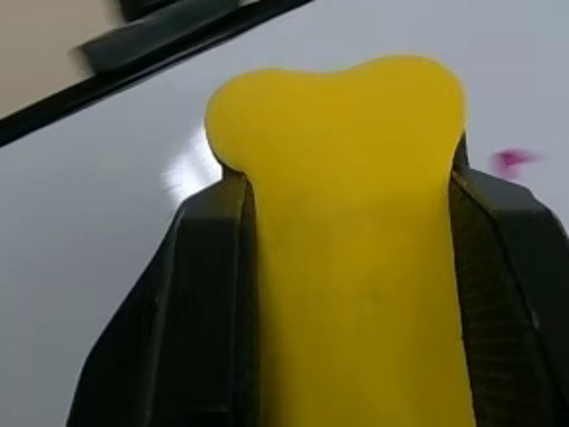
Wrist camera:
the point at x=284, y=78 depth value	10.9 centimetres.
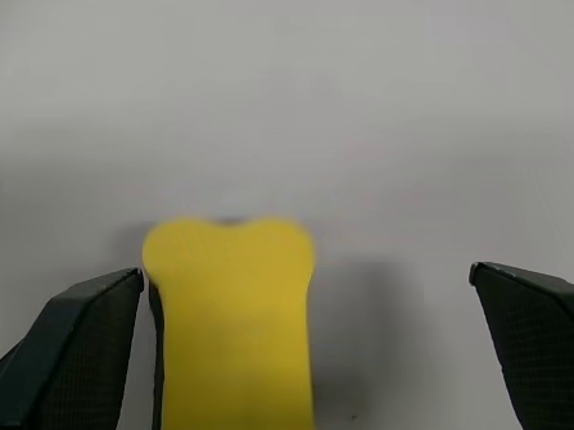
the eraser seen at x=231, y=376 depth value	9.0 centimetres.
